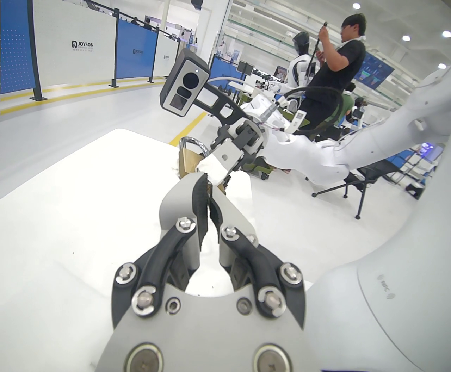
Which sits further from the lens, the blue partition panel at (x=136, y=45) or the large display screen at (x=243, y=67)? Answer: large display screen
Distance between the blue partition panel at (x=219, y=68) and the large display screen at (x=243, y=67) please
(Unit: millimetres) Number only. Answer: 1188
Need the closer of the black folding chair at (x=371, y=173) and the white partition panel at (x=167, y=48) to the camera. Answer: black folding chair
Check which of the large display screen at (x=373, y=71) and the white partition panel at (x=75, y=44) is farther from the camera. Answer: large display screen
